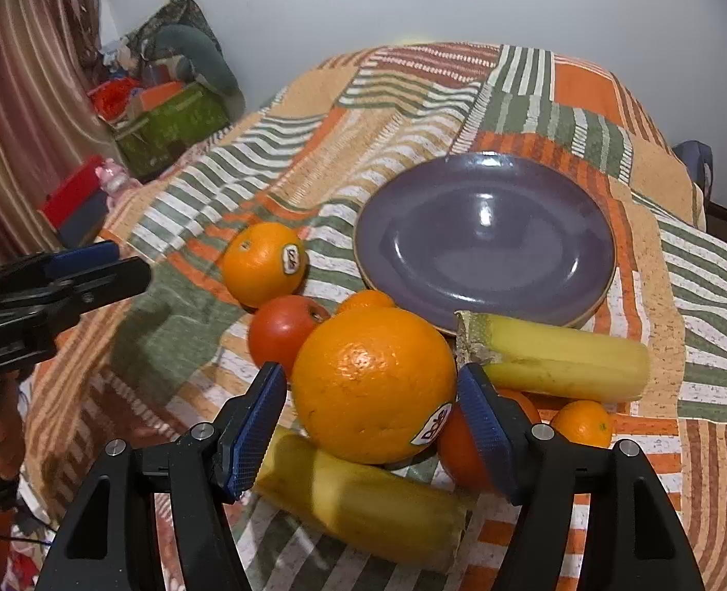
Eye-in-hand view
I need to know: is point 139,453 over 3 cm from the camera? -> Yes.
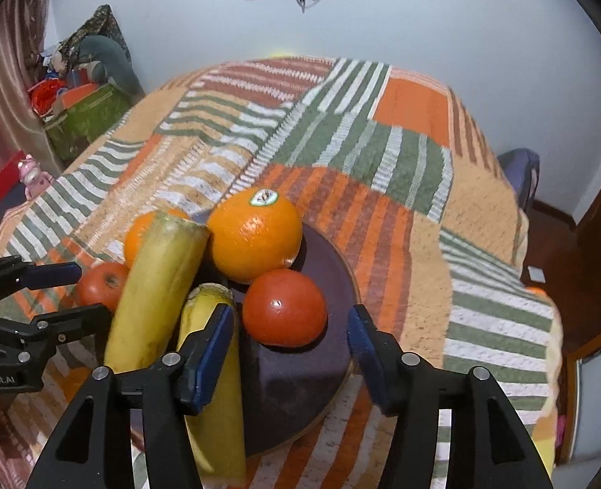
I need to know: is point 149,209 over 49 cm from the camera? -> No.
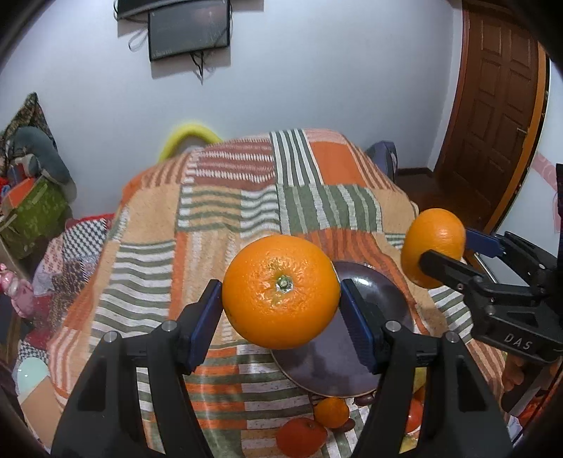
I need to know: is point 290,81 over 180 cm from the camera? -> No.
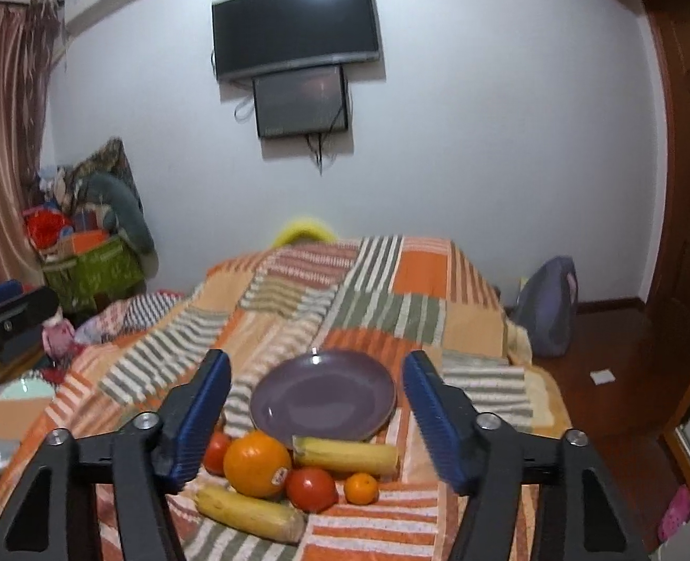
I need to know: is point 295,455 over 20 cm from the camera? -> Yes.
